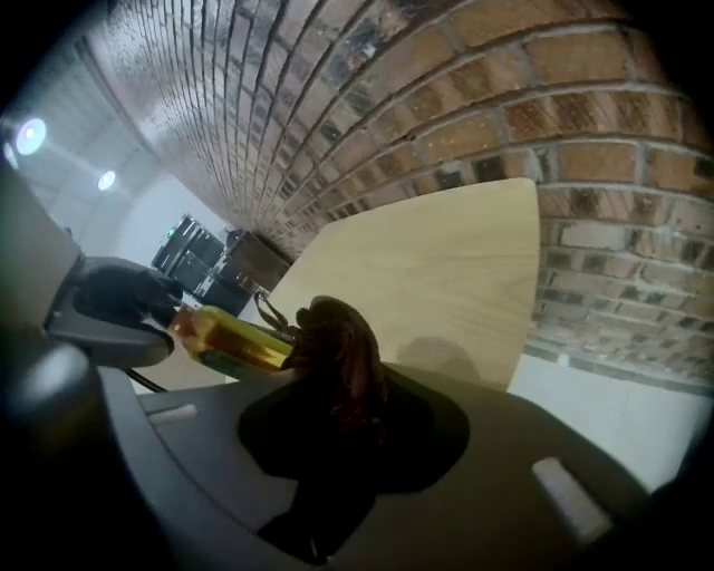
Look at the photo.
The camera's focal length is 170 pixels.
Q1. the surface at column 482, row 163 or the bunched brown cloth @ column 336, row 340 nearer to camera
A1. Looks like the bunched brown cloth @ column 336, row 340.

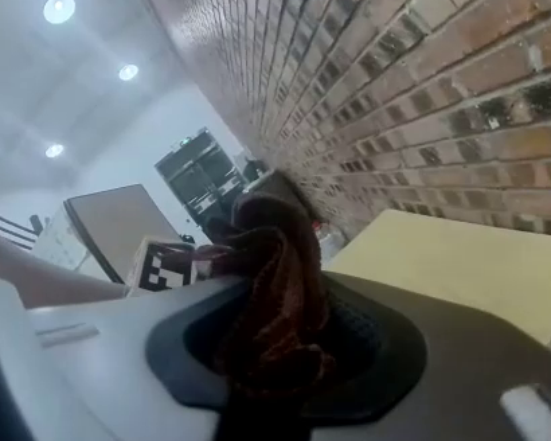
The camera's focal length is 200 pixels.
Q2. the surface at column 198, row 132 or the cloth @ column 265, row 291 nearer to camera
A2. Looks like the cloth @ column 265, row 291.

